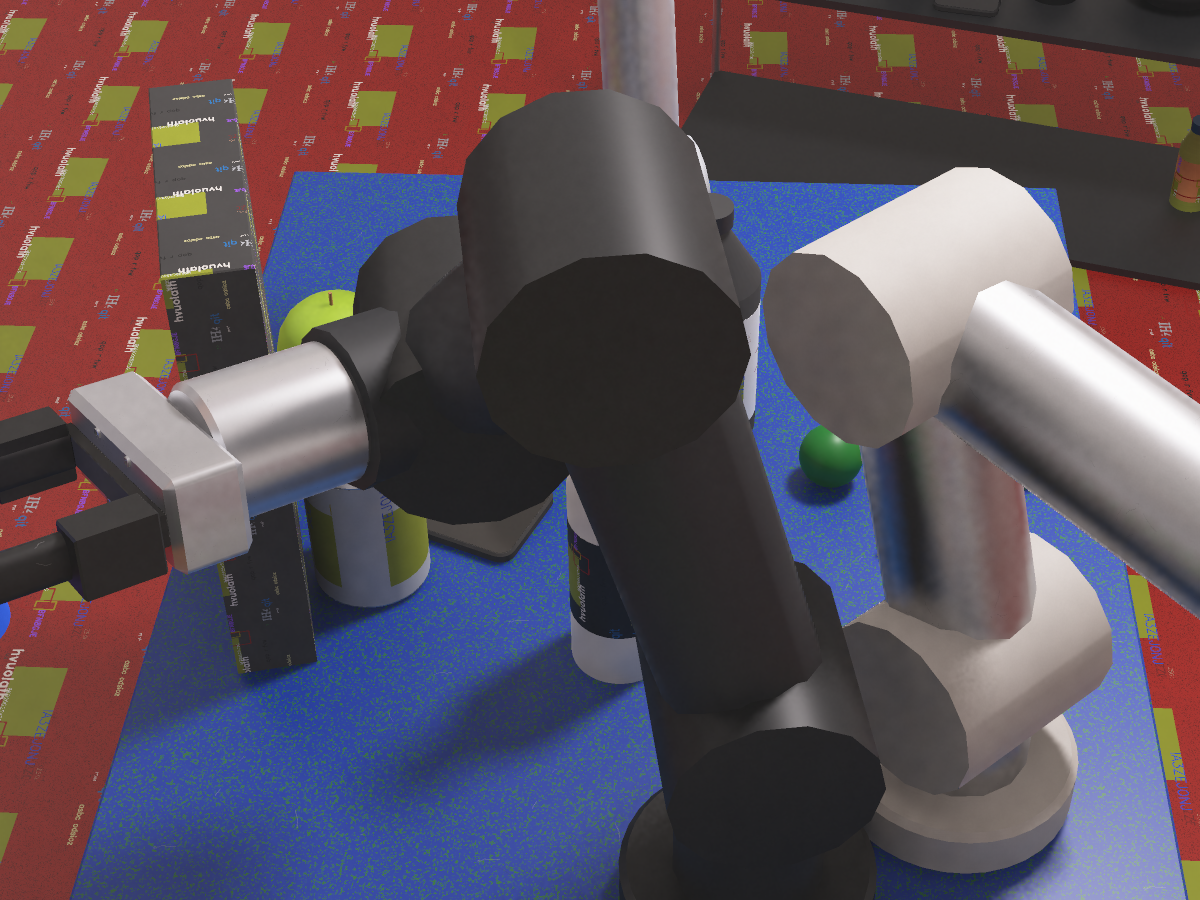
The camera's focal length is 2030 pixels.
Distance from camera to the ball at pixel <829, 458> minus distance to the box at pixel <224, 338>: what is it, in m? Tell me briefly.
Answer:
0.26 m, approximately.
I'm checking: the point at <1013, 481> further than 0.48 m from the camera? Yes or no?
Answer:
yes
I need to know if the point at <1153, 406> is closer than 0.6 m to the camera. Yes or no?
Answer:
no
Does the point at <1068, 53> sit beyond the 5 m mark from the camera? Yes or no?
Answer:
no
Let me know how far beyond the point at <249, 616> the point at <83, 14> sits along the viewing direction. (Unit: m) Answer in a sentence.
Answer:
It's 1.86 m farther away.
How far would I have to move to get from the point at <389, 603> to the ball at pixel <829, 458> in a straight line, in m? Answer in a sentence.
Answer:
That's roughly 0.30 m.
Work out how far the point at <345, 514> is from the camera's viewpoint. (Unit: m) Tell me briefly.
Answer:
1.22 m, roughly.
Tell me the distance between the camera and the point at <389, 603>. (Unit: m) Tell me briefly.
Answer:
Approximately 1.28 m.
